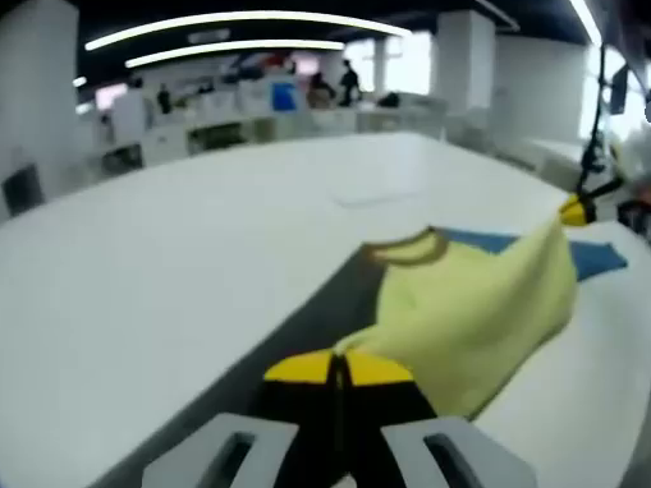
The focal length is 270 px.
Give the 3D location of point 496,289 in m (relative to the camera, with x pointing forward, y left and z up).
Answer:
(0.184, -0.136, -0.037)

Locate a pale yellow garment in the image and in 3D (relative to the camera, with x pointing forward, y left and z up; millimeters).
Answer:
[481, 311], at (172, -114, -50)

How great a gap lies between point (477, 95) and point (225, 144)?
3.726 m

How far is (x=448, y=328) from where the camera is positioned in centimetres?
16.1

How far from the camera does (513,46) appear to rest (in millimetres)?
2710

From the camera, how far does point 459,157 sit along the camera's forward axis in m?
0.846

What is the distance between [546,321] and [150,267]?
0.495 m

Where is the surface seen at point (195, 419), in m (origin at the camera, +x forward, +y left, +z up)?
(0.162, 0.103, -0.137)

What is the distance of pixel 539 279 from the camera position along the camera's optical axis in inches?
8.34

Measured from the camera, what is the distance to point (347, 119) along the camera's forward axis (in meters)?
2.351

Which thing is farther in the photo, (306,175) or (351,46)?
(351,46)

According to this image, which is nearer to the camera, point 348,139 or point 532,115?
point 348,139

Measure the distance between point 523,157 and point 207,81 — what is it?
257.30 inches

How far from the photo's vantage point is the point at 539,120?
115.70 inches

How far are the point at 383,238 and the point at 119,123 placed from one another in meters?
2.243

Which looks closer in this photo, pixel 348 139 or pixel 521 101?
pixel 348 139

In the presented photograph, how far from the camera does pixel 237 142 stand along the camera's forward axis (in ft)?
9.710

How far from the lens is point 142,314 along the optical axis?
253mm

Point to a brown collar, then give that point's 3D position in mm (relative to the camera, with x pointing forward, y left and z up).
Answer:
[402,244], at (370, -107, -1)
